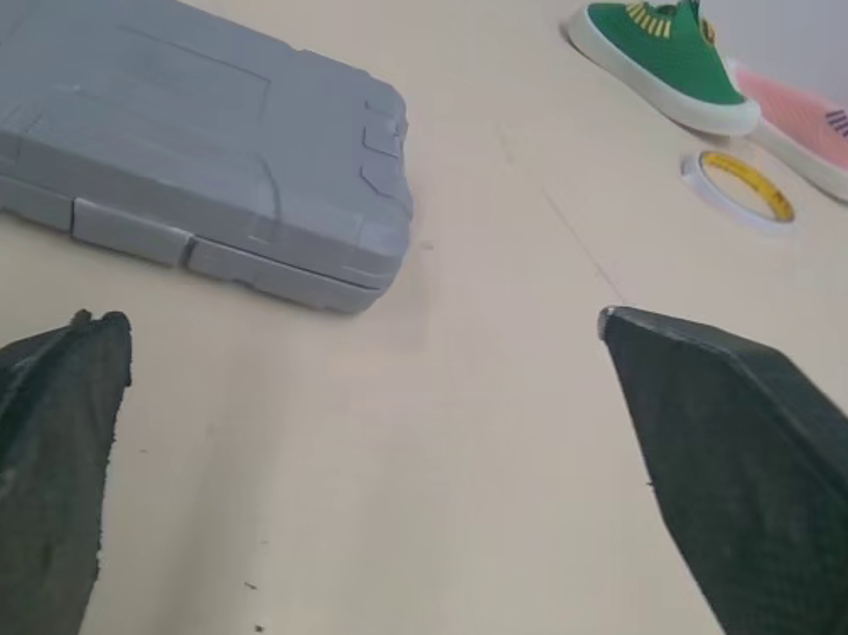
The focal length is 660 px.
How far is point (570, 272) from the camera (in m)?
0.326
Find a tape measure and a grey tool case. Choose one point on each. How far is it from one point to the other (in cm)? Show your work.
Tape measure: at (698, 165), depth ~ 46.4 cm
Grey tool case: at (46, 90), depth ~ 21.4 cm
Gap across the image ~ 35.4 cm
Depth gap = 46.4 - 21.4 = 25.0 cm
Straight-line distance = sqrt(gap across the image**2 + depth gap**2) = sqrt(35.4**2 + 25.0**2) = 43.3 cm
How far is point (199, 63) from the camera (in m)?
0.256
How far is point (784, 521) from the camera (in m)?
0.062
